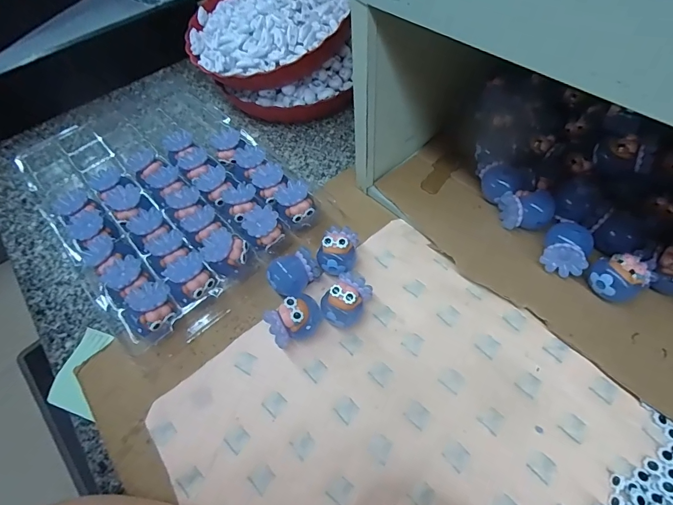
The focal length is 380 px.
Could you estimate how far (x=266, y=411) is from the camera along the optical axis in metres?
0.342

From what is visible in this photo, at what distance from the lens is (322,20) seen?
471 millimetres

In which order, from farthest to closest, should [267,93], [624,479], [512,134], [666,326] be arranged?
[267,93] > [512,134] > [666,326] > [624,479]

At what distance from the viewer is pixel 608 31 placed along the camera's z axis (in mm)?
189

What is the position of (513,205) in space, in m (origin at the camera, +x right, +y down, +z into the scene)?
(0.180, -0.048, 0.388)

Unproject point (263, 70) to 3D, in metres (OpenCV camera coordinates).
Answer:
(-0.089, -0.222, 0.468)

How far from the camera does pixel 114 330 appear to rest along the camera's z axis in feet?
1.303

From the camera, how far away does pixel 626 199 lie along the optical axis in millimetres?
377

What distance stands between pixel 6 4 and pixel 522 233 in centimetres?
94.4

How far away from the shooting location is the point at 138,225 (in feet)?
1.400

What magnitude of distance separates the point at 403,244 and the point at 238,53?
30.8 centimetres

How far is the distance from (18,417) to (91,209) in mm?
1207

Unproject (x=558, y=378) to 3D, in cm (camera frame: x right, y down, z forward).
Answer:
(19.6, 11.1, 33.8)

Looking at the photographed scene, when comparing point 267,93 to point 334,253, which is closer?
point 334,253

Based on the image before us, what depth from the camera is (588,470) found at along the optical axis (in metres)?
0.299

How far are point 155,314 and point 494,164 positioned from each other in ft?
1.246

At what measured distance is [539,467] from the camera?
303 mm

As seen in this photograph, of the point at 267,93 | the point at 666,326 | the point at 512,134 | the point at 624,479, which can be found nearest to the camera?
the point at 624,479

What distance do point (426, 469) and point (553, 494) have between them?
0.095 metres

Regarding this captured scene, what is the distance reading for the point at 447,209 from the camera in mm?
431

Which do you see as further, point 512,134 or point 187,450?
point 512,134

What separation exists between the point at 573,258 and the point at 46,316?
1.763 ft

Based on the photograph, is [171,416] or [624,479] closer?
[624,479]
